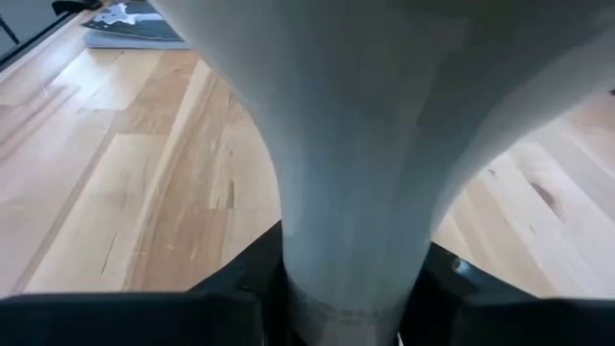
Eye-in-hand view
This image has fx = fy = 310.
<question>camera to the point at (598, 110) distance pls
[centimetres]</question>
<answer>37.1 centimetres</answer>
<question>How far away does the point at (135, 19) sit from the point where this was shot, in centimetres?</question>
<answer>41.4 centimetres</answer>
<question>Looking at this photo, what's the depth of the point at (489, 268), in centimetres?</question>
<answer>20.0 centimetres</answer>
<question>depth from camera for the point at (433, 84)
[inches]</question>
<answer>1.7 inches</answer>
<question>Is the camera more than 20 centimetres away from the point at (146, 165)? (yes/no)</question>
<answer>Yes</answer>
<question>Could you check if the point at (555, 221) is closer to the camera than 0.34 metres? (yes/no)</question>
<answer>Yes</answer>
